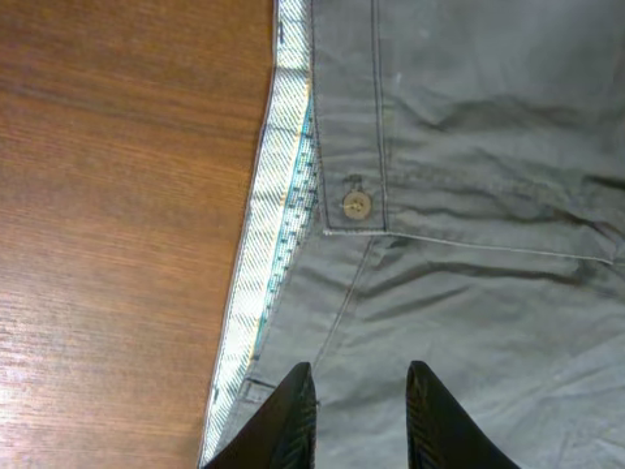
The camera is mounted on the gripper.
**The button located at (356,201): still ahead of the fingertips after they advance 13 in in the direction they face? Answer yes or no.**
No.

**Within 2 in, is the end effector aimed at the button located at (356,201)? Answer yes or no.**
Yes.

